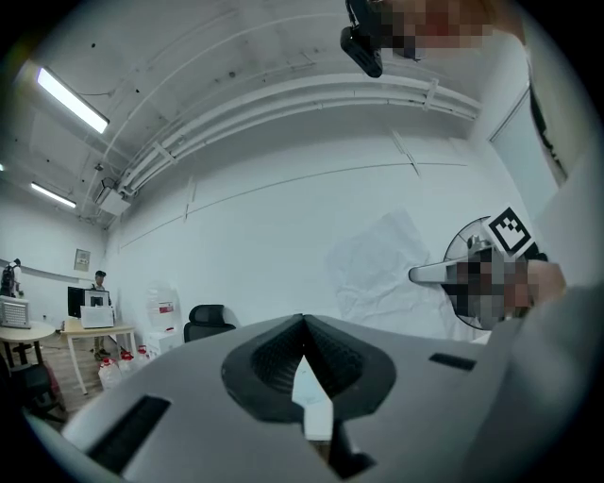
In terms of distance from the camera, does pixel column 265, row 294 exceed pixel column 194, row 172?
No.

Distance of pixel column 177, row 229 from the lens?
1.39 meters.

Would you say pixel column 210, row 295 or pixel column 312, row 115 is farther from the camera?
Pixel column 312, row 115.

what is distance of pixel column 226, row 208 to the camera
1.28 meters.

